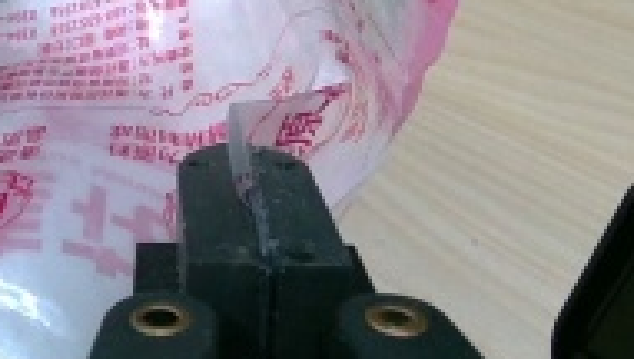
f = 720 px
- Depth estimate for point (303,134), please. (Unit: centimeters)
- 16.0 cm.
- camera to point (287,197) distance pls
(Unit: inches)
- 3.8 in.
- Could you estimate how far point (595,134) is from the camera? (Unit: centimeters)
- 34.2 cm.
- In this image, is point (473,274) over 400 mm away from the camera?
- No.
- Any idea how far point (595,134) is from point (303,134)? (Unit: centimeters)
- 22.0 cm.
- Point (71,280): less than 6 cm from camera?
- No.
